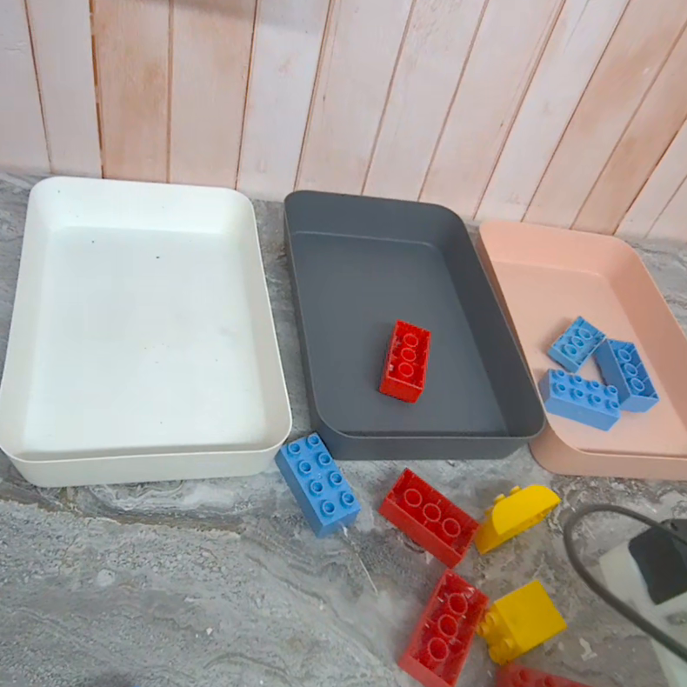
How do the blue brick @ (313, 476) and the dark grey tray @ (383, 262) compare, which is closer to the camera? the blue brick
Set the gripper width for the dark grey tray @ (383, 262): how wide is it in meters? approximately 0.186 m
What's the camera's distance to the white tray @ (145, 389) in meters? approximately 0.441 m
